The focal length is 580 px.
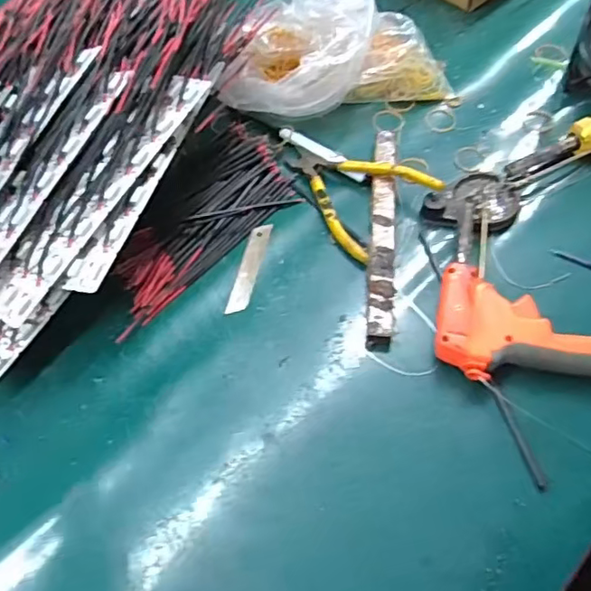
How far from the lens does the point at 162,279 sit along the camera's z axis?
1.689 ft

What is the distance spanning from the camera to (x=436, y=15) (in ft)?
2.273

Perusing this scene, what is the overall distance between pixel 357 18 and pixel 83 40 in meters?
0.254

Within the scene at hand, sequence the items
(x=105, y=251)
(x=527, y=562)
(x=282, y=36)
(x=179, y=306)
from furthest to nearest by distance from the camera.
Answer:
1. (x=282, y=36)
2. (x=179, y=306)
3. (x=105, y=251)
4. (x=527, y=562)

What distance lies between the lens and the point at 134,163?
45.5cm

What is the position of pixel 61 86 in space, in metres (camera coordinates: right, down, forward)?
(-0.196, -0.177, 0.492)

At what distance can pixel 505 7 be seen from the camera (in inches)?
26.82

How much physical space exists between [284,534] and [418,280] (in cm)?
23.6

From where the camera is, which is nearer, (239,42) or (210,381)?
(210,381)

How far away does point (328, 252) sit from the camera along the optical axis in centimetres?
52.2

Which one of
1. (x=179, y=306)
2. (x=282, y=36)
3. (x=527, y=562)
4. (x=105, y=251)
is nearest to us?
(x=527, y=562)

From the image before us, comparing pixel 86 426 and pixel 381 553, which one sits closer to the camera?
pixel 381 553

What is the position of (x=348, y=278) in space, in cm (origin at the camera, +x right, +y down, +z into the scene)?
(4.7, -1.5, 50.4)

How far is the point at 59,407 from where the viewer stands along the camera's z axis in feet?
1.530

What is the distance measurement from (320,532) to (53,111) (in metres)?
0.392

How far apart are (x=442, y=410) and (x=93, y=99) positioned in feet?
1.244

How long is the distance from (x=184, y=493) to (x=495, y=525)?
0.222 m

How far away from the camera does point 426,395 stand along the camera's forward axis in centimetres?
45.1

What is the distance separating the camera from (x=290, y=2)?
1.948 feet

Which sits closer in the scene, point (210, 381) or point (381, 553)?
point (381, 553)

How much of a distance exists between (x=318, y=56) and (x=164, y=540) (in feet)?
1.406

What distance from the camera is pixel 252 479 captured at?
428mm

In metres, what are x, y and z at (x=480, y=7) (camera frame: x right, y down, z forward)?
(0.227, -0.354, 0.684)
